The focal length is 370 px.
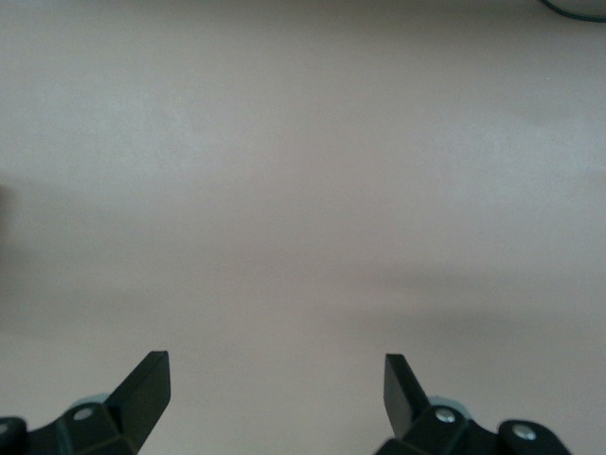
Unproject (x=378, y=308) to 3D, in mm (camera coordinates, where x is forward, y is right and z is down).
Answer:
(591, 118, 128)

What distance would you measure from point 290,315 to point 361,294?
4.68 inches

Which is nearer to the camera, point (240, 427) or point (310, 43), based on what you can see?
point (310, 43)

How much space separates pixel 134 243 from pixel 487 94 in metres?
0.59

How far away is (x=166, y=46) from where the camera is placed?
54.4 centimetres

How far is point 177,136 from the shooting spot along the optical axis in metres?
0.56

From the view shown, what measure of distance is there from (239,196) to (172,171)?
0.11 meters

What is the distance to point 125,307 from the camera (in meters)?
0.58

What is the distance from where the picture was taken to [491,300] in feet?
1.95

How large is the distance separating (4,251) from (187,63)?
0.41 metres

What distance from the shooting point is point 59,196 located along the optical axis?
0.56 metres

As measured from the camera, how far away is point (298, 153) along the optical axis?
564 millimetres

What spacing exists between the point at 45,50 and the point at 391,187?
0.56 m

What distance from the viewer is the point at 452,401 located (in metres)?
0.60

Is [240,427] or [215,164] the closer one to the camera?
[215,164]

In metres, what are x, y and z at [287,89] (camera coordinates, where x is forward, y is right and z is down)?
(0.554, -0.027, -0.211)

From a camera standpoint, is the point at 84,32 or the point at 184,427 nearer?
the point at 84,32

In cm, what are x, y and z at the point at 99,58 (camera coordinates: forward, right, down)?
(54.4, -30.8, -25.6)

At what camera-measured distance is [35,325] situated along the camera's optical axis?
58.5 cm

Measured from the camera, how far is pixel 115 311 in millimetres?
585

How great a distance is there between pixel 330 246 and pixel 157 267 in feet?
0.91
